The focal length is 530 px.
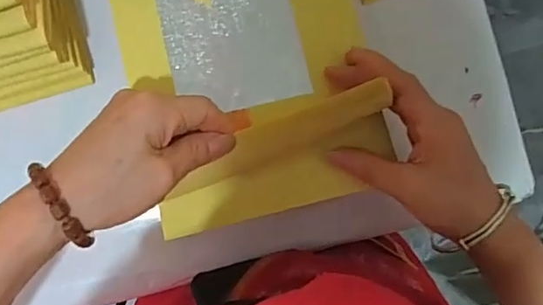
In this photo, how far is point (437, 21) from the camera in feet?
1.402

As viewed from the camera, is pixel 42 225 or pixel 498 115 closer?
pixel 42 225

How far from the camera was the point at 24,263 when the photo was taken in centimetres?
25.4

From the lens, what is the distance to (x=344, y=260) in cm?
40.7

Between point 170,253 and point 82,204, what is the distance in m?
0.165

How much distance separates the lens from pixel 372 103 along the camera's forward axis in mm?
316

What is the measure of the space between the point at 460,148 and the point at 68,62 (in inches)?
10.60

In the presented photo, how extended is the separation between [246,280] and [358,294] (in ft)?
0.409

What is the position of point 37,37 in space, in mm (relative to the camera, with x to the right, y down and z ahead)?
(-146, -72, 318)

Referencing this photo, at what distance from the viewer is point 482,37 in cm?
43.4

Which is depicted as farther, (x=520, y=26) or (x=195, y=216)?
(x=520, y=26)

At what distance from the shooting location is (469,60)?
43.4 cm

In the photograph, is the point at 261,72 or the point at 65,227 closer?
the point at 65,227

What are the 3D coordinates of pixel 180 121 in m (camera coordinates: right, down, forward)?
(-0.049, -0.017, 0.283)

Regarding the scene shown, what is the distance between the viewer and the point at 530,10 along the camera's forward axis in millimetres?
1400

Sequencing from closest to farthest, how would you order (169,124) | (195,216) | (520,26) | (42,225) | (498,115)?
(42,225)
(169,124)
(195,216)
(498,115)
(520,26)

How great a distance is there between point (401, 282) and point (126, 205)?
230 mm

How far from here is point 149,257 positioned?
1.336 ft

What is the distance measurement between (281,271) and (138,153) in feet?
0.464

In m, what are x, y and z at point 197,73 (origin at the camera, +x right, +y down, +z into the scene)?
(-0.050, -0.052, 0.348)

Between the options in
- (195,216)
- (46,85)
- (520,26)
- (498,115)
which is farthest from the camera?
(520,26)

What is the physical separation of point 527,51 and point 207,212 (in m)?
1.321

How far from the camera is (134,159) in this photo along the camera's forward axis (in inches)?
10.31
